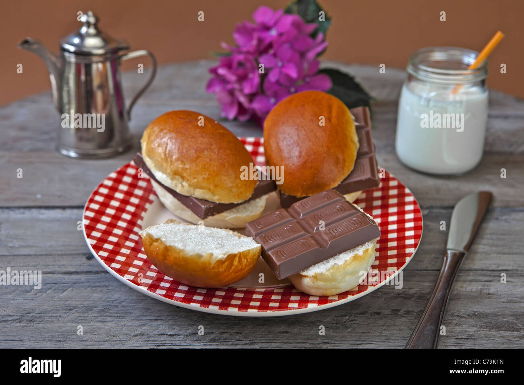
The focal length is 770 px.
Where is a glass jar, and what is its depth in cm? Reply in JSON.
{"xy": [442, 111], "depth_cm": 54.2}
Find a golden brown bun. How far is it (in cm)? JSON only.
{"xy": [199, 261], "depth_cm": 40.5}
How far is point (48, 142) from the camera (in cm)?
61.1
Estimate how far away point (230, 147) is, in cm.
48.5
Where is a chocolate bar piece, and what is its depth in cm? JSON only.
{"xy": [202, 203], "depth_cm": 47.2}
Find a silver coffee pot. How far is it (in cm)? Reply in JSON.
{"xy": [89, 90], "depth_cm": 56.4}
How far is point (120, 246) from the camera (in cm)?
45.3
